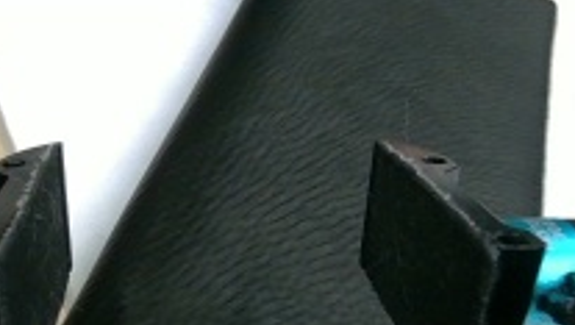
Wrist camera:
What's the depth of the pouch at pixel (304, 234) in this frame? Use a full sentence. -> Along the camera's viewing axis, the pouch at pixel (304, 234) is 15.1 centimeters out.
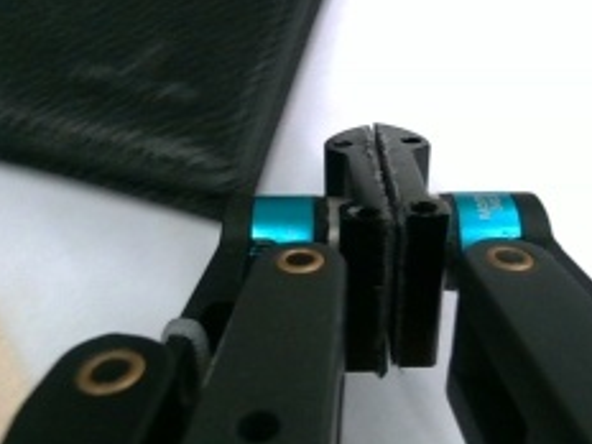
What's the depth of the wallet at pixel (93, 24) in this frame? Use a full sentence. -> Along the camera's viewing axis, the wallet at pixel (93, 24) is 13.5 centimeters out.
